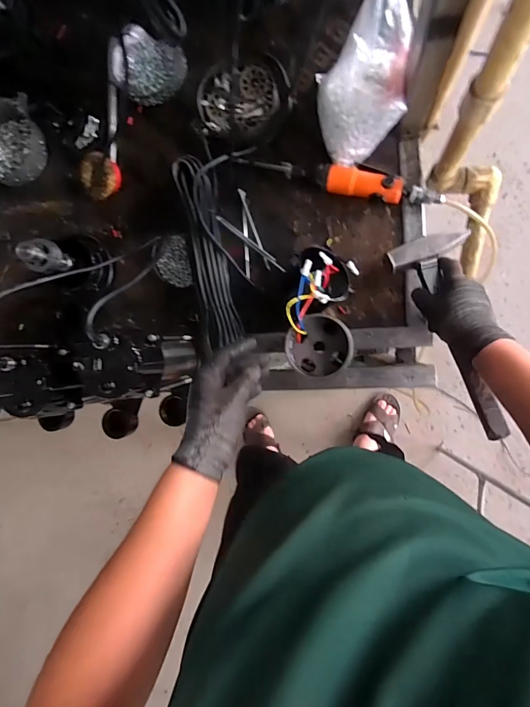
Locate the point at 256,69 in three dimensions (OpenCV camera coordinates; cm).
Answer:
(-1.5, -48.2, 67.7)

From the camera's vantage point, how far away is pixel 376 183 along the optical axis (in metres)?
0.622

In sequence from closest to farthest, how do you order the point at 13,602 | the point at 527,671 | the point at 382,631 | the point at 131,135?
the point at 527,671
the point at 382,631
the point at 131,135
the point at 13,602

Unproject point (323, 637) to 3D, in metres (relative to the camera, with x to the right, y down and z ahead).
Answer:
(0.037, 0.182, 0.256)

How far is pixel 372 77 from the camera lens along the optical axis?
57.1 centimetres

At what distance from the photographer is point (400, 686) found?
221mm

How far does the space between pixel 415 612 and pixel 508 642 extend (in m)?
0.054

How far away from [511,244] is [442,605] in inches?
53.94

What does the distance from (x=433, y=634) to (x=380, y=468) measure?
20.9 centimetres

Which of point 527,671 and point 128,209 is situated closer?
point 527,671

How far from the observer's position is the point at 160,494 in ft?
1.366

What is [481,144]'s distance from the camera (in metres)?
1.344

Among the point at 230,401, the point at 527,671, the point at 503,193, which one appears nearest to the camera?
the point at 527,671

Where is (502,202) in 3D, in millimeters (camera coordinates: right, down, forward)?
(820, -522, 1381)

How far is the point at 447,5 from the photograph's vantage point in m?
0.411

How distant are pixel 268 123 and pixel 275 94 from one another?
0.165ft

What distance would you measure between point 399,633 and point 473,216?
647mm

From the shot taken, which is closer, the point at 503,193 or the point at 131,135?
the point at 131,135

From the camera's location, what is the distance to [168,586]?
395 millimetres

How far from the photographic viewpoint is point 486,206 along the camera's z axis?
0.669 meters

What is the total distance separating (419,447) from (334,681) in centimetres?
129.3

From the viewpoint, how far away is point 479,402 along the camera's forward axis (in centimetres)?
55.0

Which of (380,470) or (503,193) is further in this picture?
(503,193)
